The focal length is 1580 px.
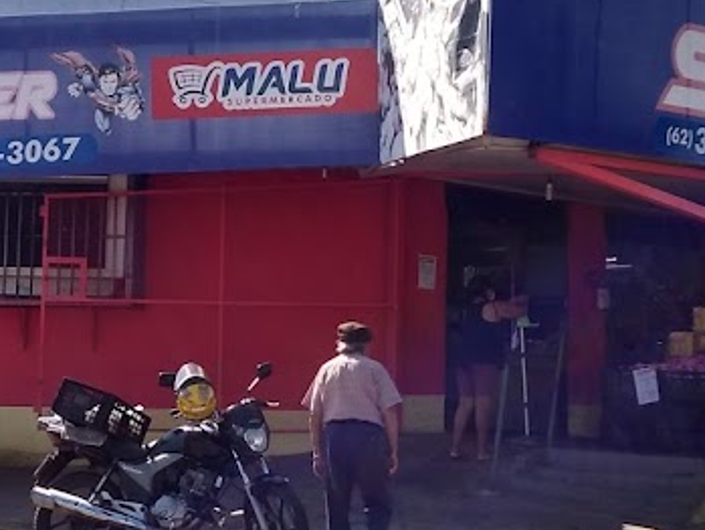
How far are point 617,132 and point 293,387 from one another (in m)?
5.01

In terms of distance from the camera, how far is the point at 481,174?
14.6m

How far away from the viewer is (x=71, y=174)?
1454 cm

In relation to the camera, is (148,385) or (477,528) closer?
(477,528)

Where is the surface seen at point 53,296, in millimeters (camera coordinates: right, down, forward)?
(-2965, 317, 15505)

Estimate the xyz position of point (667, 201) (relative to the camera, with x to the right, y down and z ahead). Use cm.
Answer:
(233, -49, 1210)

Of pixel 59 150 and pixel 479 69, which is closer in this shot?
pixel 479 69

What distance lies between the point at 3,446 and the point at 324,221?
3884 mm

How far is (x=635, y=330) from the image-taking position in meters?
16.4

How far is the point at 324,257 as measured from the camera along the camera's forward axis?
51.1ft

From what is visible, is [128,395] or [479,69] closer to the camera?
[479,69]

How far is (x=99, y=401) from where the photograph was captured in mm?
10379

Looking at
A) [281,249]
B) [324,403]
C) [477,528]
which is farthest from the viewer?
[281,249]

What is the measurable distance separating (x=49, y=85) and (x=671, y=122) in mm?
5625

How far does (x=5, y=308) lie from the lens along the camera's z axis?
15.5 m

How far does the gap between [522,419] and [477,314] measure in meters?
1.20

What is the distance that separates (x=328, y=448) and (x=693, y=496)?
4.43 meters

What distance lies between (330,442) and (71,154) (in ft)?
17.4

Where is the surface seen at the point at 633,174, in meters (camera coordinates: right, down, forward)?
(2.26, -0.74, 13.10)

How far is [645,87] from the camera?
12.1 metres

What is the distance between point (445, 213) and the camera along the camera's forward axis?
16.3 meters

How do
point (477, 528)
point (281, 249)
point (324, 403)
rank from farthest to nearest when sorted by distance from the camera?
point (281, 249), point (477, 528), point (324, 403)

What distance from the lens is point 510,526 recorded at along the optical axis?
12.4m
